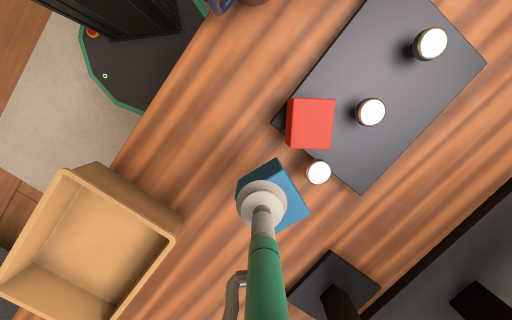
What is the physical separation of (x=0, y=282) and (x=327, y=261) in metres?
0.482

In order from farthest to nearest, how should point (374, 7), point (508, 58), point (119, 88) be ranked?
1. point (119, 88)
2. point (508, 58)
3. point (374, 7)

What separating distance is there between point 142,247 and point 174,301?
122 millimetres

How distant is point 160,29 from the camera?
2.658 feet

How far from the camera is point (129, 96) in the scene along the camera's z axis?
2.950 ft

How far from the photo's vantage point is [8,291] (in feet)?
1.014

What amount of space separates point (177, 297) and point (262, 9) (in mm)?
478

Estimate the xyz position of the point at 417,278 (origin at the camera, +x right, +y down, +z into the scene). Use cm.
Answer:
(27.2, 20.0, 36.1)

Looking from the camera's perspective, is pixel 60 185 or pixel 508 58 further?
pixel 508 58

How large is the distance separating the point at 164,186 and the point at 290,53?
268 mm

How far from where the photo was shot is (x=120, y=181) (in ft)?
1.034

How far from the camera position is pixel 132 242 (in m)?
0.351

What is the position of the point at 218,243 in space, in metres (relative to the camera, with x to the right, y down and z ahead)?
(-0.063, 0.140, 0.359)

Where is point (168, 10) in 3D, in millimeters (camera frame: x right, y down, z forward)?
(-303, -517, 741)

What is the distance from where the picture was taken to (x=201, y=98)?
0.302m

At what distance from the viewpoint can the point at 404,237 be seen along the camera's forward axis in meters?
0.362

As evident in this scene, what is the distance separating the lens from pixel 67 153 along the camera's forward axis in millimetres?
1183

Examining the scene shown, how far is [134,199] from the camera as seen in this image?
11.95 inches

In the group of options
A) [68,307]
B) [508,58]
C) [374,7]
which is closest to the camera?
[374,7]

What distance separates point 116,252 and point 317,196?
34.3cm

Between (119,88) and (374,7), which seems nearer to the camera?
(374,7)

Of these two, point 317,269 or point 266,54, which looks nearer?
point 266,54

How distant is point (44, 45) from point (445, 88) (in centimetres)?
157.2
